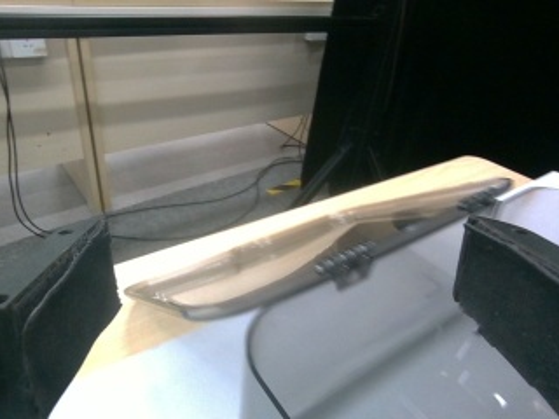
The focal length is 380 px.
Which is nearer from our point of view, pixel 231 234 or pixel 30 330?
pixel 30 330

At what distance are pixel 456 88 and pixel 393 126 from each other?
244mm

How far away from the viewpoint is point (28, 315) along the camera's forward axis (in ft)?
0.19

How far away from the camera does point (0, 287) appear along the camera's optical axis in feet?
0.19

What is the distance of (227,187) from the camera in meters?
1.72

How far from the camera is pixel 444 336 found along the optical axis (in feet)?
0.85

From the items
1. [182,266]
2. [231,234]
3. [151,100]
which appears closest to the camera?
[182,266]

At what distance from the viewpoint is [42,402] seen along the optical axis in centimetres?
6.2

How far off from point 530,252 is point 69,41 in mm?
1253

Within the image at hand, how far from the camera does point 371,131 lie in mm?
1420

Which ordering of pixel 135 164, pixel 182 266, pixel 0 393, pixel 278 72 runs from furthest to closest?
pixel 135 164 → pixel 278 72 → pixel 182 266 → pixel 0 393

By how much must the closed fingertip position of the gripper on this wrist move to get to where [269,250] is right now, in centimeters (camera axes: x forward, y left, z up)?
(22.6, 0.8, -2.9)

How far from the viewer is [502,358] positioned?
0.25m

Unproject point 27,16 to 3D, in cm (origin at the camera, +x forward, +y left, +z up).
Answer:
(66.3, 47.0, 36.1)

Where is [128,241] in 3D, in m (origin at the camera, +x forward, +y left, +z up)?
(1.314, 0.541, -0.116)

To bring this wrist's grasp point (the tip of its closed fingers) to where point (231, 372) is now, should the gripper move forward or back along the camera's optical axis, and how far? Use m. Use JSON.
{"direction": "forward", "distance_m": 0.099}

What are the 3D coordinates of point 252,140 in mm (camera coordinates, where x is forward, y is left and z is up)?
(2155, 157, 392)

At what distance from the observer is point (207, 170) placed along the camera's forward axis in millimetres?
1816

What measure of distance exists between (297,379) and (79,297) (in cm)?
16.8

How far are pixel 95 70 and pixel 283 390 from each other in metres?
1.21

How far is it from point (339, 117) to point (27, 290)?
144.3cm

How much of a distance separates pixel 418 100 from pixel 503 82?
29.2 cm

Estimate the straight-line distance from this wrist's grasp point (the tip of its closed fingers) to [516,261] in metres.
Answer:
0.06

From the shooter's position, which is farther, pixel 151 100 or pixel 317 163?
pixel 317 163

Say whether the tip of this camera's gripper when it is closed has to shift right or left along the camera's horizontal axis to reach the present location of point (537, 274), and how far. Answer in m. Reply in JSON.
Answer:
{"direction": "right", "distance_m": 0.050}

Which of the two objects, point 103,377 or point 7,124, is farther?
point 7,124

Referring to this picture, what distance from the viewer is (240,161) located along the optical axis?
1.94 m
